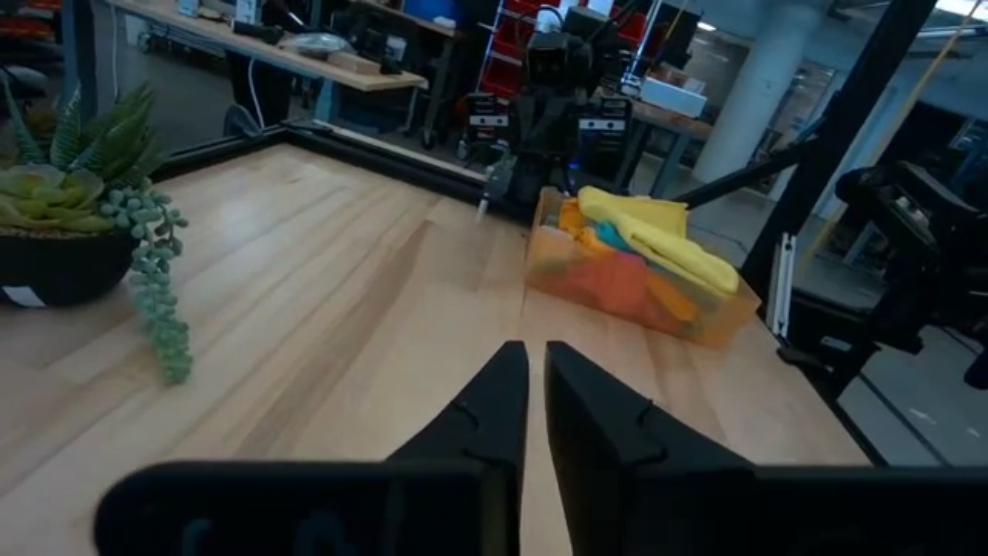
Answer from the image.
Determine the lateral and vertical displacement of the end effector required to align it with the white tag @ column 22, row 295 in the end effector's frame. 11.5 inches to the left, 2.0 inches down.
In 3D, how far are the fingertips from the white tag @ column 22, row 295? 13.6 inches.
